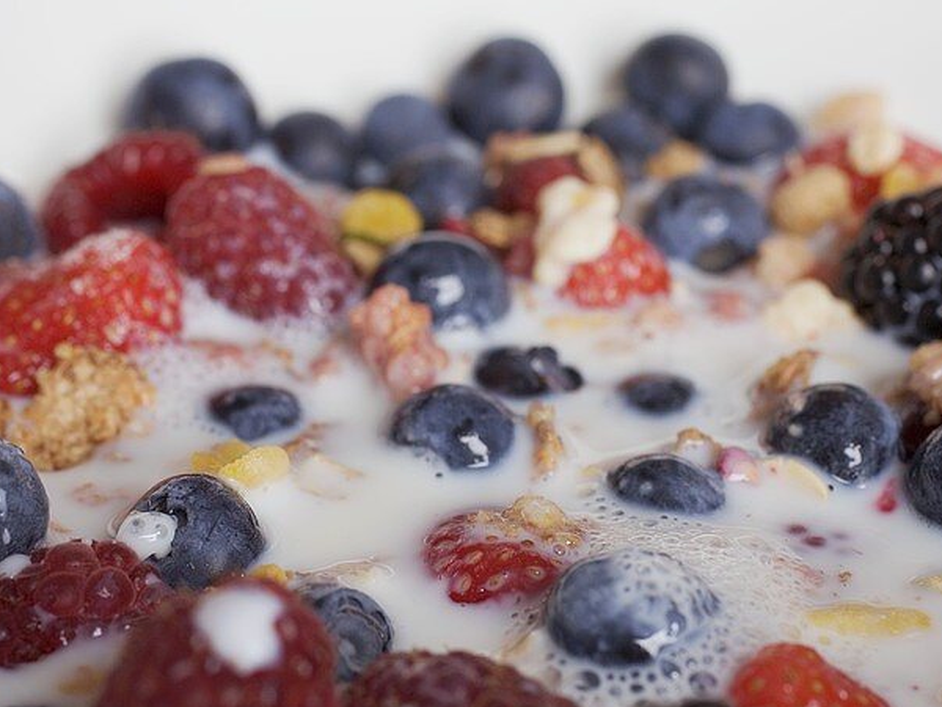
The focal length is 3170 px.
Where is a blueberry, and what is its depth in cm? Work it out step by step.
Position in the image: (627, 607)
Endpoints: (547, 618), (713, 596)
Size in pixels = √((713 − 547)² + (618 − 596)²) = 167 px
Physical size ≈ 1.4 cm
Distance from the camera = focal length × physical size / size in pixels = 3170 × 1.4 / 167 = 26.6 cm
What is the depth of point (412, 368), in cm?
30.6
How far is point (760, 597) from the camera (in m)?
0.274
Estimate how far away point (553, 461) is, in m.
0.296
